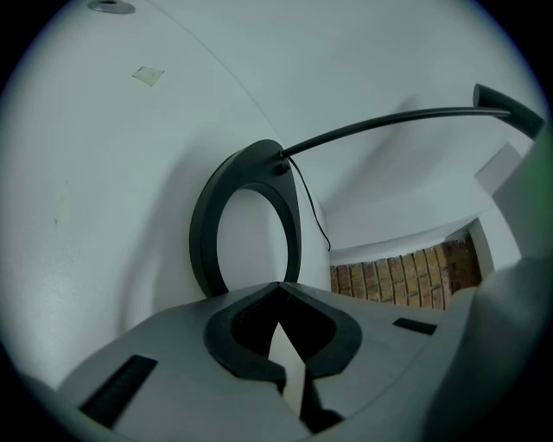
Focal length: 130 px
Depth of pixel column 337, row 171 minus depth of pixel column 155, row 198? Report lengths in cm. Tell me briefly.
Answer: 24.0 centimeters farther.
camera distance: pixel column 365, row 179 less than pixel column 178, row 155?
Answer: no
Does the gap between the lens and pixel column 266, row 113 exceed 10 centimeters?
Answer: yes
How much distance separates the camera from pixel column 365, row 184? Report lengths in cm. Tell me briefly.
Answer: 32.4 centimeters.
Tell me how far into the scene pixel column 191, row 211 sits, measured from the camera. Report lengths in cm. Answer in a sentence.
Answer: It's about 9.1 centimeters away.
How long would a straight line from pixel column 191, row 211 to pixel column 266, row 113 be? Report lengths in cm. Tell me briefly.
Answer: Looks like 23.8 centimeters.
